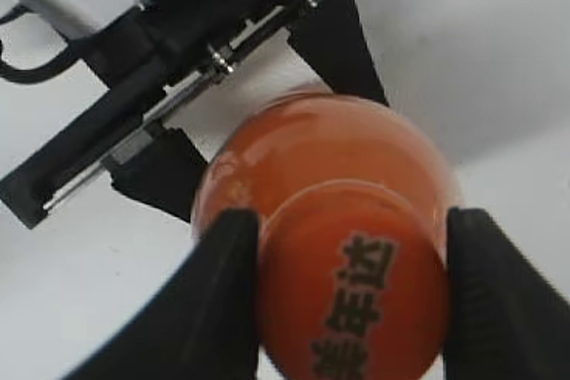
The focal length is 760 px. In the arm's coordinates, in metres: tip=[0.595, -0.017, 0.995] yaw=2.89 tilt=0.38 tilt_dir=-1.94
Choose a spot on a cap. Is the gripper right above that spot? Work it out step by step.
Cap: at (352, 303)
Going straight down, the gripper lands at: (356, 270)
Offset right in the image ≈ -0.001 m
Offset up in the image ≈ 0.000 m
Image right, in the arm's axes = (cos(yaw), sin(yaw)) = (cos(2.89), sin(2.89)) = (-0.969, 0.249)
Image up, in the arm's axes = (-sin(yaw), cos(yaw)) = (-0.249, -0.969)
Move = offset right × image right + offset up × image up = -0.001 × (-0.969, 0.249) + 0.000 × (-0.249, -0.969) = (0.001, 0.000) m
Goal = tip + move = (0.595, -0.017) + (0.001, 0.000) = (0.596, -0.017) m
Length of the move = √(0.001² + 0.000²) = 0.001 m
Lined up (within 0.02 m)? 0.001 < 0.02, so yes
